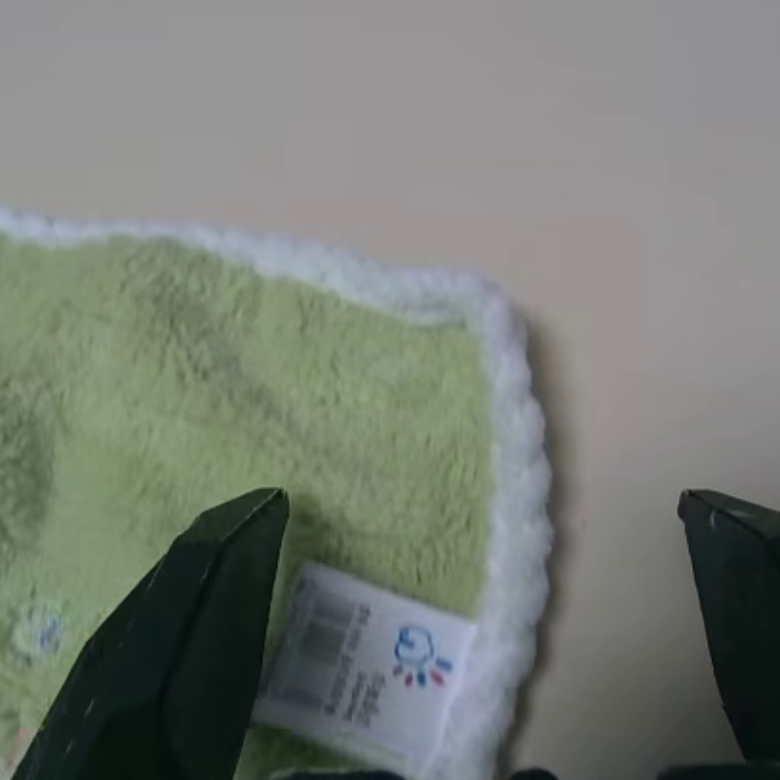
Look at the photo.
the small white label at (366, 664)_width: 3 centimeters.
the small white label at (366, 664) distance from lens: 13 centimeters.
